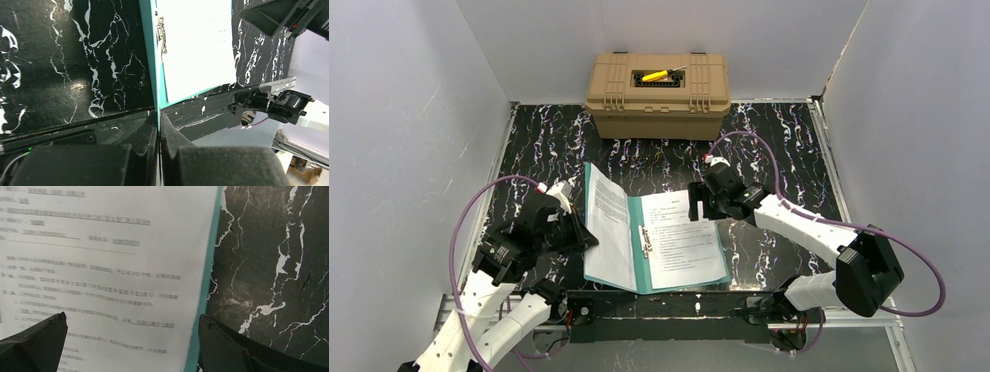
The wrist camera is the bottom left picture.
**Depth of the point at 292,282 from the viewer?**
21.0 cm.

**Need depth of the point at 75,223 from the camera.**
It's about 21.2 cm away.

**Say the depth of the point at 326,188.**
Somewhere near 19.2 cm.

